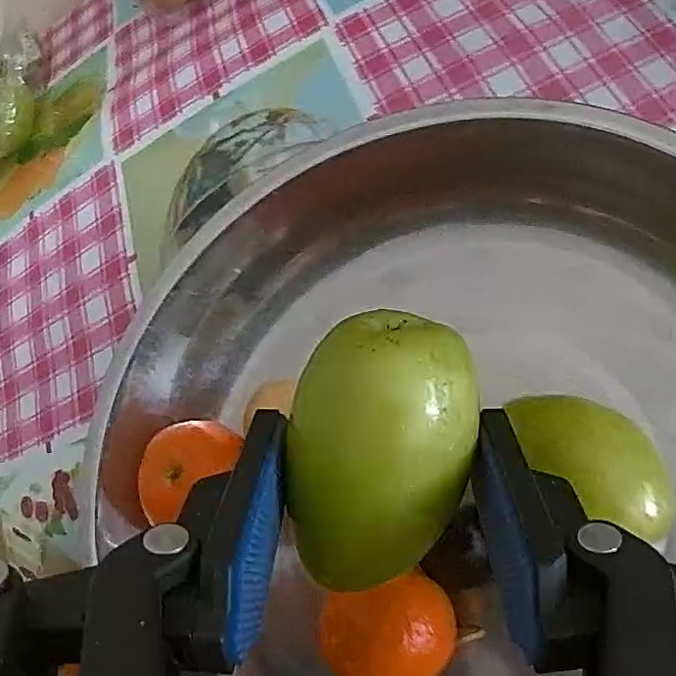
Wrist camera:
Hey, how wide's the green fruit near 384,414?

Looks like 33 millimetres.

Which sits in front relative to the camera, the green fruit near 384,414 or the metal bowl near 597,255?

That would be the green fruit.

